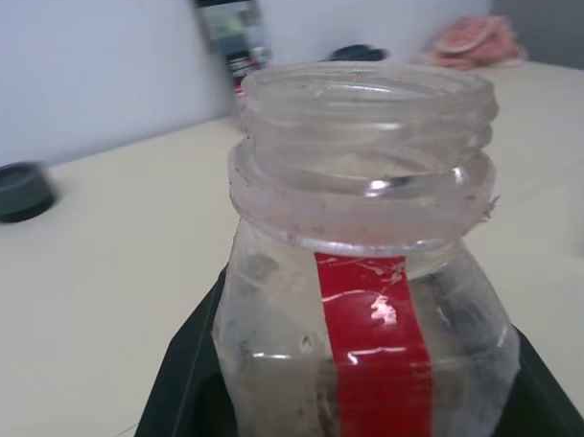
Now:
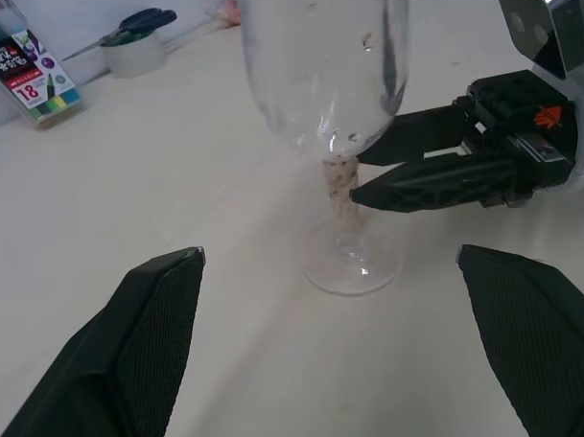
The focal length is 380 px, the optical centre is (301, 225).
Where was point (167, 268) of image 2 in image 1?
on the gripper
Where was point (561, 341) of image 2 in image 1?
on the gripper
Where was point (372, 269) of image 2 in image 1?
out of view
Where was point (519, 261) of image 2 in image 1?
on the gripper
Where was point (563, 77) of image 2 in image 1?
out of view
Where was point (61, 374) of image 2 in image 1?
on the gripper
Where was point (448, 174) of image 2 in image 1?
out of view
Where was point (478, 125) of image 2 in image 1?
out of view
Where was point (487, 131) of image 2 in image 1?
out of view
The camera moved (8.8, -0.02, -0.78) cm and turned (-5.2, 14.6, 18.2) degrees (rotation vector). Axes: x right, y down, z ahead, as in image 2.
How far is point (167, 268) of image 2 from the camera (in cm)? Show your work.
In image 1: it moves with the camera, so can't triangulate
Estimated depth ~ 8.0 cm
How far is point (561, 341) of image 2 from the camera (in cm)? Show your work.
In image 1: it moves with the camera, so can't triangulate
Estimated depth ~ 6.4 cm
